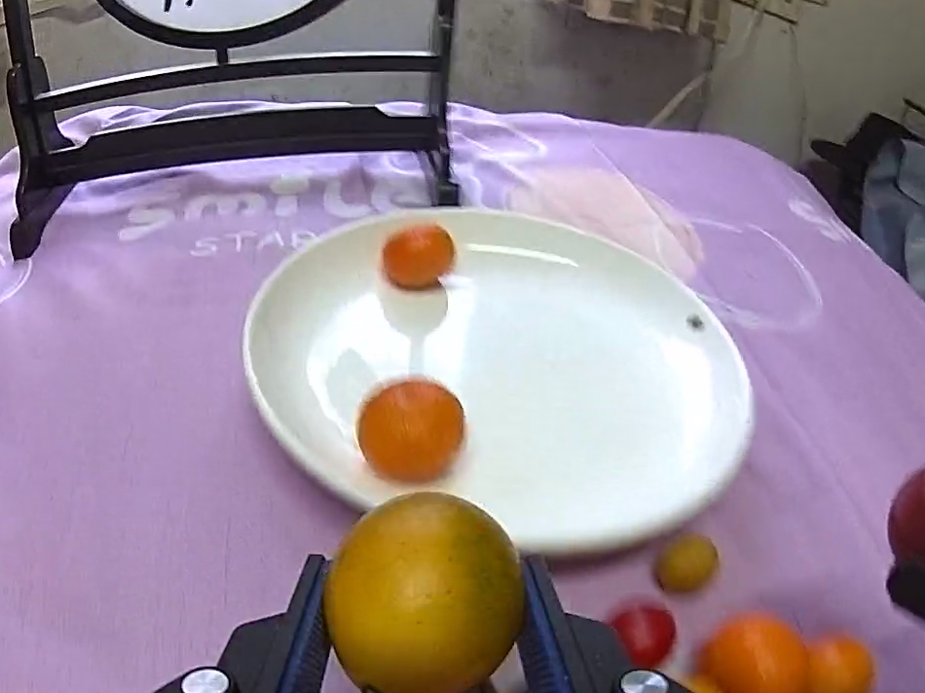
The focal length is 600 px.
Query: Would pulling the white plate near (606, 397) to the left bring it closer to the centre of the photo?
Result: Yes
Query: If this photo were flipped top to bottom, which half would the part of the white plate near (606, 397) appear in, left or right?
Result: Right
